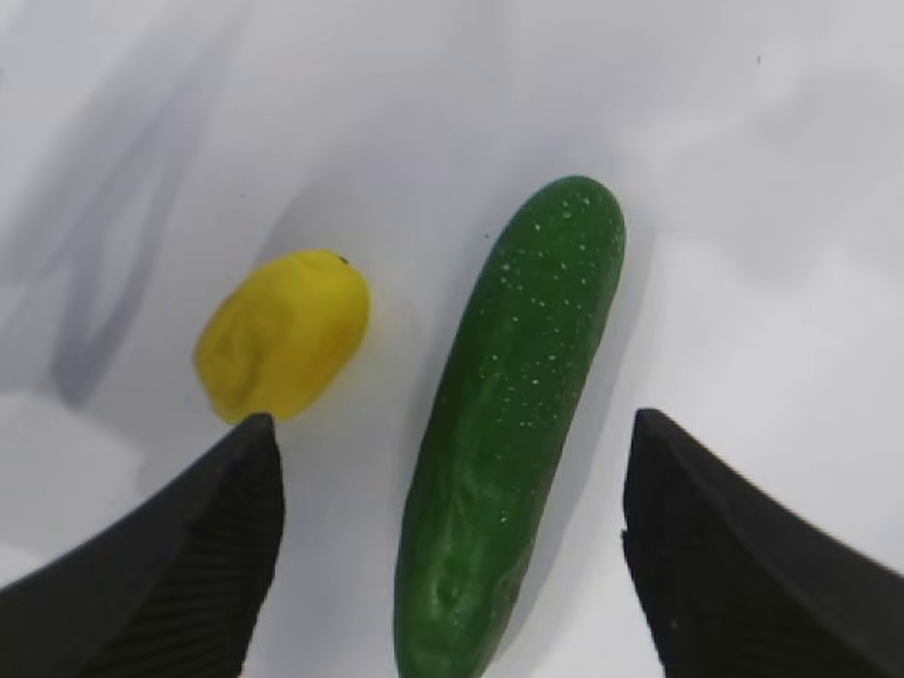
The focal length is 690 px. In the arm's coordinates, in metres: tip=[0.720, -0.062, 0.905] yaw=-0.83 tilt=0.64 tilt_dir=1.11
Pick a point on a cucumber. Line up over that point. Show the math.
Cucumber: pixel (531, 325)
Spot straight below the gripper: (516, 447)
Error right in the picture ≈ 0.005 m
Error up in the picture ≈ 0.036 m
Picture right, in the arm's axes = (cos(yaw), sin(yaw)) = (cos(-0.83), sin(-0.83)) = (0.675, -0.738)
Picture up, in the arm's axes = (-sin(yaw), cos(yaw)) = (0.738, 0.675)
Move = error right × picture right + error up × picture up = 0.005 × (0.675, -0.738) + 0.036 × (0.738, 0.675) = (0.030, 0.021) m
Goal = tip + move = (0.720, -0.062) + (0.030, 0.021) = (0.750, -0.041) m
Distance to move = √(0.030² + 0.021²) = 0.037 m
Already lined up (within 0.02 m)? 0.037 ≥ 0.02, so no
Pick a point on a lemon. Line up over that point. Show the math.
Lemon: pixel (290, 328)
Spot straight below the gripper: (516, 447)
Error right in the picture ≈ -0.074 m
Error up in the picture ≈ 0.038 m
Picture right, in the arm's axes = (cos(yaw), sin(yaw)) = (cos(-0.83), sin(-0.83)) = (0.675, -0.738)
Picture up, in the arm's axes = (-sin(yaw), cos(yaw)) = (0.738, 0.675)
Move = error right × picture right + error up × picture up = -0.074 × (0.675, -0.738) + 0.038 × (0.738, 0.675) = (-0.022, 0.080) m
Goal = tip + move = (0.720, -0.062) + (-0.022, 0.080) = (0.698, 0.018) m
Distance to move = √((-0.022)² + 0.080²) = 0.083 m
Already lined up (within 0.02 m)? 0.083 ≥ 0.02, so no
